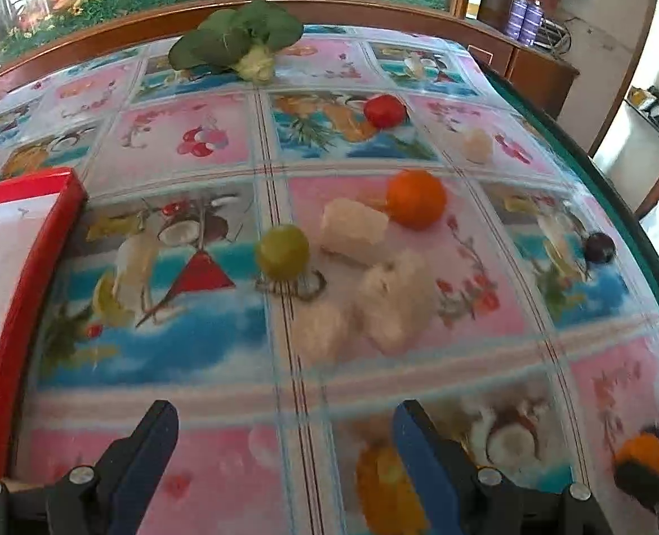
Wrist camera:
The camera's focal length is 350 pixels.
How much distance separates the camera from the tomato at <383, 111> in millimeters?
258
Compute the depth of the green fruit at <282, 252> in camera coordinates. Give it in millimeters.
156
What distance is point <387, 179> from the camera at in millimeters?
228
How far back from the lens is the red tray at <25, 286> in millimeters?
117
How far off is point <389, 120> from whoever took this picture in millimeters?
262
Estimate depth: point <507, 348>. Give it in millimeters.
161
